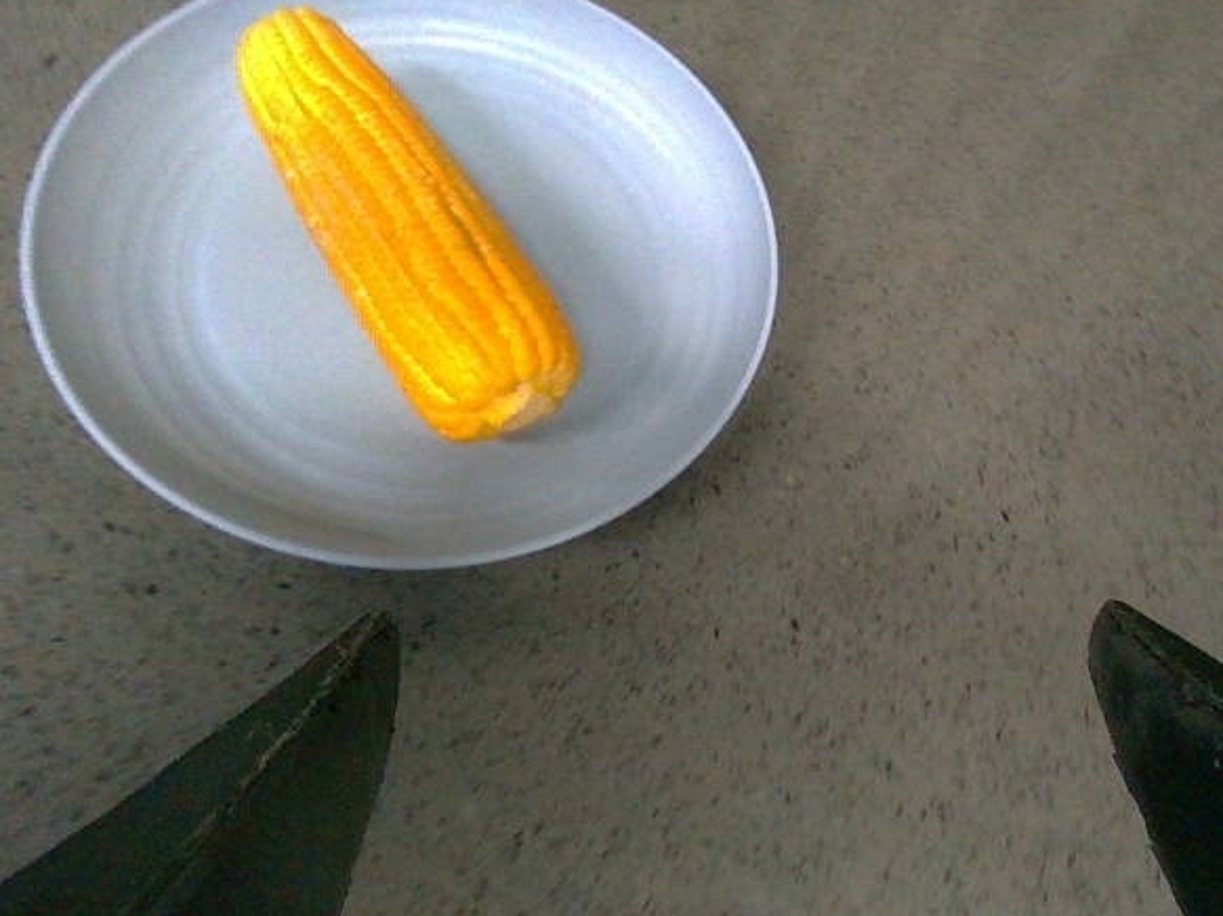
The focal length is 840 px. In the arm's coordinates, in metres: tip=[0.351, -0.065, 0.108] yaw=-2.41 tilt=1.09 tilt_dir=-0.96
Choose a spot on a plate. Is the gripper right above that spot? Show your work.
Plate: pixel (202, 345)
Spot straight below the gripper: (576, 805)
Error right in the image ≈ -0.124 m
Error up in the image ≈ 0.119 m
Image right, in the arm's axes = (cos(yaw), sin(yaw)) = (cos(-2.41), sin(-2.41)) = (-0.744, -0.668)
Image up, in the arm's axes = (-sin(yaw), cos(yaw)) = (0.668, -0.744)
Move = error right · image right + error up · image up = -0.124 · (-0.744, -0.668) + 0.119 · (0.668, -0.744) = (0.172, -0.006) m
Goal = tip + move = (0.351, -0.065) + (0.172, -0.006) = (0.523, -0.071) m
Length of the move = √(0.172² + (-0.006)²) = 0.172 m
Lined up (within 0.02 m)? 0.172 ≥ 0.02, so no
